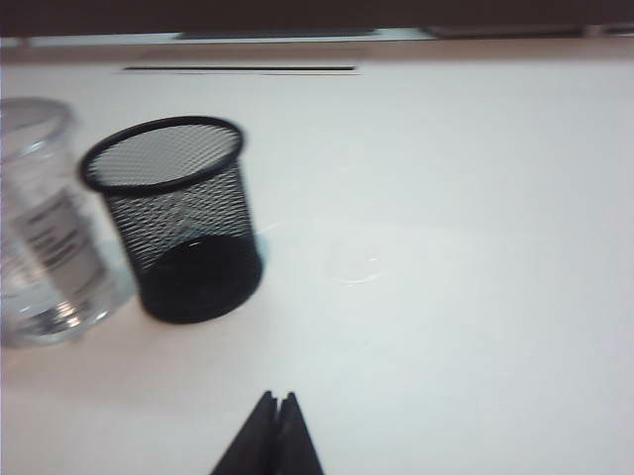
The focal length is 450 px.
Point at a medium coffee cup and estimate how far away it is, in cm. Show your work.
Pixel: (39, 237)
Opposite edges: (54, 101), (62, 340)
Size in the image = sqrt((62 - 54)^2 + (340 - 101)^2) = 239 px
True size ≈ 14.4 cm
Depth = focal length * true size / size in the image = 450 * 14.4 / 239 = 27.1 cm
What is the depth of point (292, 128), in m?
0.50
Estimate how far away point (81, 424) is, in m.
0.23
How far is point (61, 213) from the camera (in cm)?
25.0
